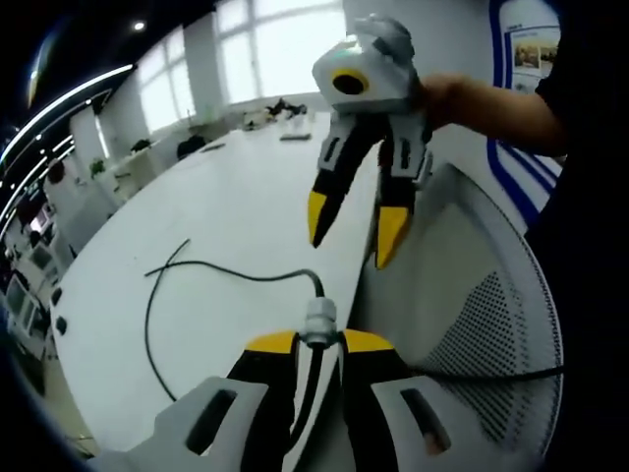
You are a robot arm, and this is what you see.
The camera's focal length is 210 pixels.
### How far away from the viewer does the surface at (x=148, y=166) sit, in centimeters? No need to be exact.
231 centimeters

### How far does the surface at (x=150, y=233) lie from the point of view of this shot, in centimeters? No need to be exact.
51 centimeters

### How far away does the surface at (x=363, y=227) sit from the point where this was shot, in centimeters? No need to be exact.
46 centimeters

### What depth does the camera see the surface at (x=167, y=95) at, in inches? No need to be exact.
81 inches

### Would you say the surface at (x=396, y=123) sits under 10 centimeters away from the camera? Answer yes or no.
no

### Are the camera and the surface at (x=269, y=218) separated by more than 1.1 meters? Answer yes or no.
no

